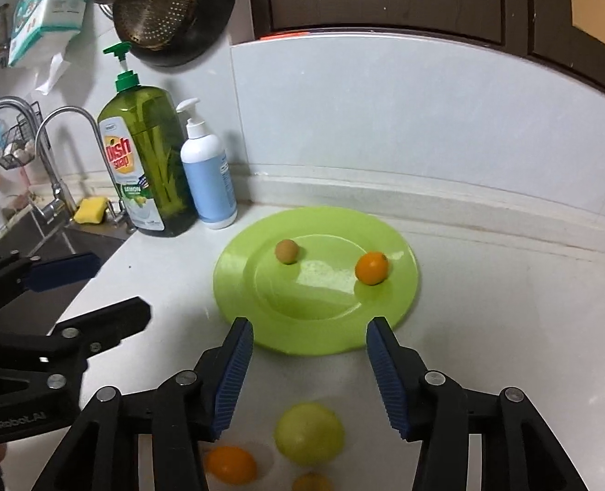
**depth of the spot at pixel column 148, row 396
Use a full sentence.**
Seen from the camera, the spot at pixel column 148, row 396 lies at a depth of 0.067m.

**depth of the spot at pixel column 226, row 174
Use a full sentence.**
Seen from the camera, the spot at pixel column 226, row 174 lies at a depth of 0.371m.

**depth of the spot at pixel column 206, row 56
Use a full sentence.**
Seen from the camera, the spot at pixel column 206, row 56 lies at a depth of 0.324m.

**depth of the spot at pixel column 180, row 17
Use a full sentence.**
Seen from the camera, the spot at pixel column 180, row 17 lies at a depth of 0.253m.

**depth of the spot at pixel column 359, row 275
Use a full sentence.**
Seen from the camera, the spot at pixel column 359, row 275 lies at a depth of 0.287m.

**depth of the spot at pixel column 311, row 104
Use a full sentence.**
Seen from the camera, the spot at pixel column 311, row 104 lies at a depth of 0.341m.

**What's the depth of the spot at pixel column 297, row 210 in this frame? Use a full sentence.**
In camera coordinates, the spot at pixel column 297, row 210 has a depth of 0.387m.

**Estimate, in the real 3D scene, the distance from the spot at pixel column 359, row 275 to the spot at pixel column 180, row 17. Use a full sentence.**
Taking depth into account, the spot at pixel column 359, row 275 and the spot at pixel column 180, row 17 are 0.390m apart.

